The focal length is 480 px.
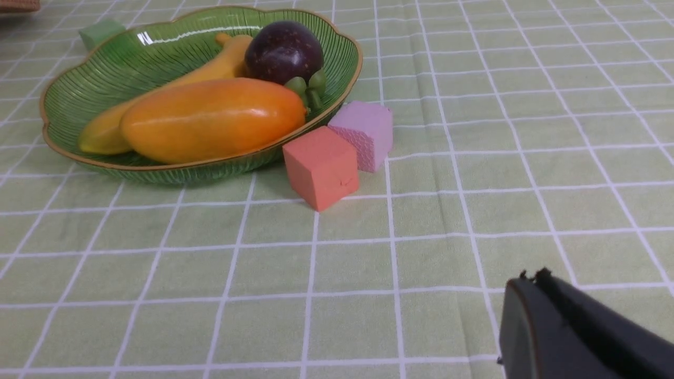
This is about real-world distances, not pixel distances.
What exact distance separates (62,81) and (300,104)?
0.667 feet

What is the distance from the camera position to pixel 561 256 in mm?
273

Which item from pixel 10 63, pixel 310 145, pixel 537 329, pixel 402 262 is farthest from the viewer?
pixel 10 63

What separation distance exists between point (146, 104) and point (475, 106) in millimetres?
248

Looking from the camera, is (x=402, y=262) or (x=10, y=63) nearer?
(x=402, y=262)

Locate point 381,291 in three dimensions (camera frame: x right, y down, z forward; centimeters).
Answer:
(1.9, 5.2, 26.4)

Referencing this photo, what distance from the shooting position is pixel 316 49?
0.374 m

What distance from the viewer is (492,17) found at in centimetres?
50.8

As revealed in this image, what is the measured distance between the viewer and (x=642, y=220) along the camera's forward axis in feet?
0.944

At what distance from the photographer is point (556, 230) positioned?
0.942 feet

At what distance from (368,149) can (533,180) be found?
4.39 inches

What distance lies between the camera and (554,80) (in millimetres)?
407

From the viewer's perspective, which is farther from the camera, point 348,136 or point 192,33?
point 192,33

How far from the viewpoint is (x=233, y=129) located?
30.9 centimetres

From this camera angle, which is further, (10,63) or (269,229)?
(10,63)

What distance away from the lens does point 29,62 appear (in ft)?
1.684

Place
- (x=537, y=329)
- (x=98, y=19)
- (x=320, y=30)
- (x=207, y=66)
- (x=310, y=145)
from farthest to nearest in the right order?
(x=98, y=19), (x=320, y=30), (x=207, y=66), (x=310, y=145), (x=537, y=329)

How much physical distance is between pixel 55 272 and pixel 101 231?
0.121ft

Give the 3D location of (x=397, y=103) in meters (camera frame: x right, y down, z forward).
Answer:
(0.042, -0.080, 0.401)

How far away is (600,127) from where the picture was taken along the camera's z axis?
35.5 centimetres

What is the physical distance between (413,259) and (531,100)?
0.194 metres

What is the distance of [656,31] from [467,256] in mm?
347

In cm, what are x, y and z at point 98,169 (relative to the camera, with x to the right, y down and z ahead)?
(-16.5, -1.9, 31.8)
